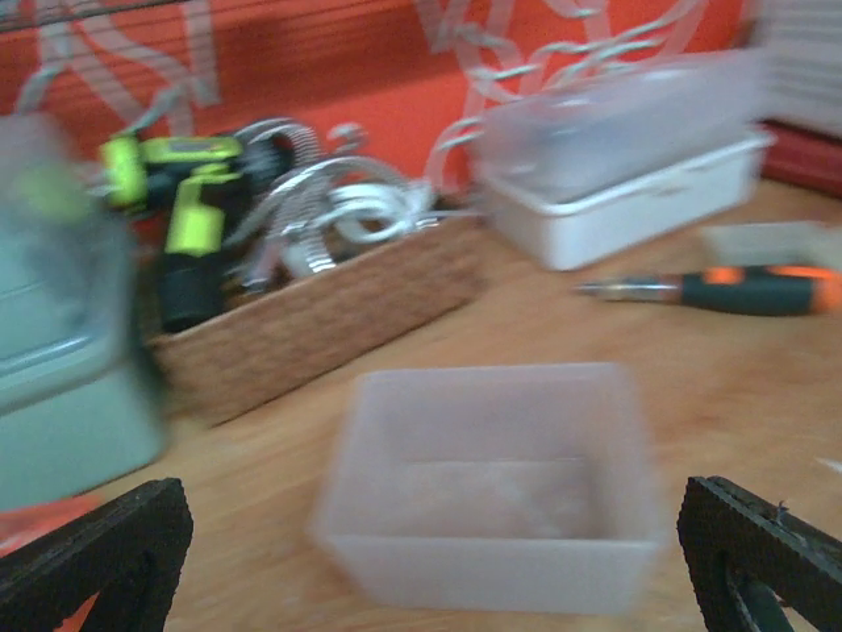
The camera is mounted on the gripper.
Lining my fingers up with the orange-handled screwdriver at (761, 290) takes a sideways move of 24 cm to the right.
Distance from the fingertips to the white box at (495, 487): 22 cm.
The approach-axis offset between the TCP and the orange-handled screwdriver is 28 cm.
